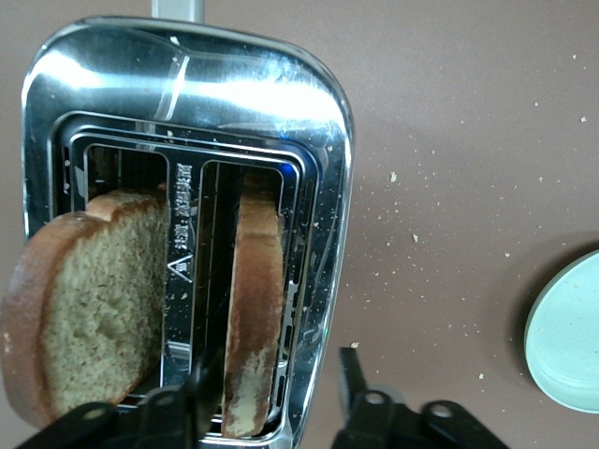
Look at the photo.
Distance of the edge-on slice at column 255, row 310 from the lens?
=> 12.9 centimeters
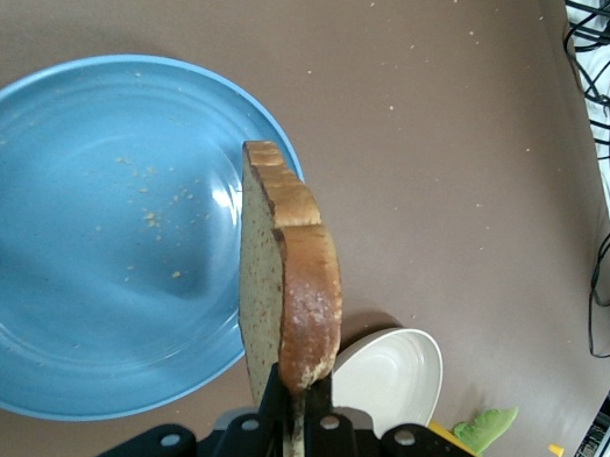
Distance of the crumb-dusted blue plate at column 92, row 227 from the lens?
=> 23.7 centimeters
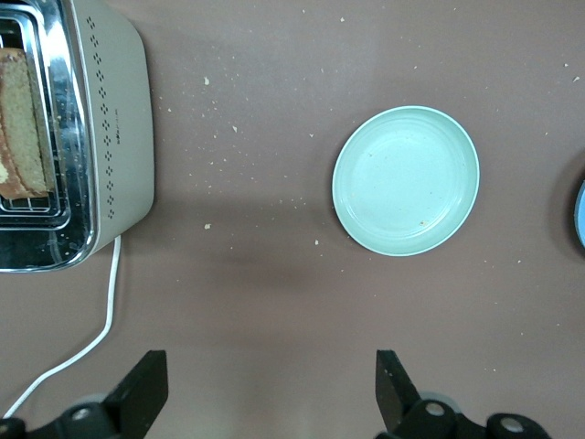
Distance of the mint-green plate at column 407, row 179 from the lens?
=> 48.2 centimeters
